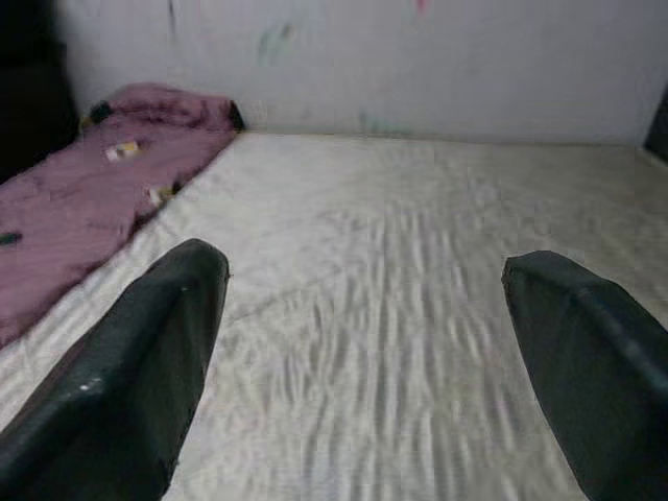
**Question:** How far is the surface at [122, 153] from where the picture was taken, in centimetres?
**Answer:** The surface at [122, 153] sits about 117.2 centimetres away.

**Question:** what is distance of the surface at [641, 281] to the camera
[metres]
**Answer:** It's about 0.745 metres away.

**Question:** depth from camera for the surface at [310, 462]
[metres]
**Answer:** Approximately 0.467 metres.

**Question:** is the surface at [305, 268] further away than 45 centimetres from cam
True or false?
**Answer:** true

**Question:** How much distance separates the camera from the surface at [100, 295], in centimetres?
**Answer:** It's 71.8 centimetres away.

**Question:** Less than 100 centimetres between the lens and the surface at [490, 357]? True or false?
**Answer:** true

